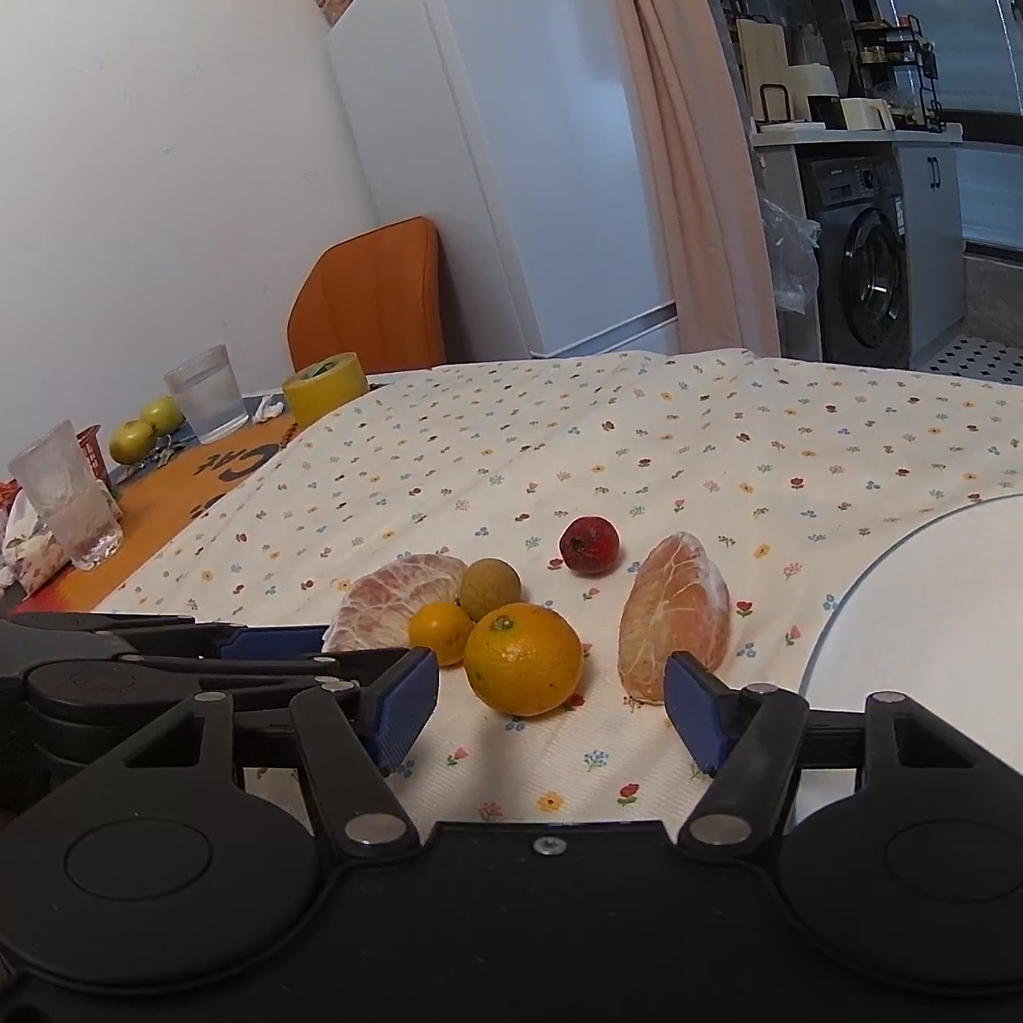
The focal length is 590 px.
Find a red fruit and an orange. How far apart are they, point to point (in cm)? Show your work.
Red fruit: pixel (592, 541), depth ≈ 23.9 cm
Orange: pixel (526, 655), depth ≈ 18.1 cm
Offset in the image plane ≈ 4.2 cm
Depth offset = 23.9 − 18.1 = 5.8 cm
Straight-line distance = √(offset in the image plane² + depth offset²) = √(4.2² + 5.8²) = 7.2 cm
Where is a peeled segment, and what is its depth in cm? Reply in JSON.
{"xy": [679, 598], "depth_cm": 19.5}
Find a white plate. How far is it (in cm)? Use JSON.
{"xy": [1015, 616], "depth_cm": 14.5}
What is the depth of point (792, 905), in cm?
4.3
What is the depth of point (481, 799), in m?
0.169
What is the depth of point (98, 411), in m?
0.979
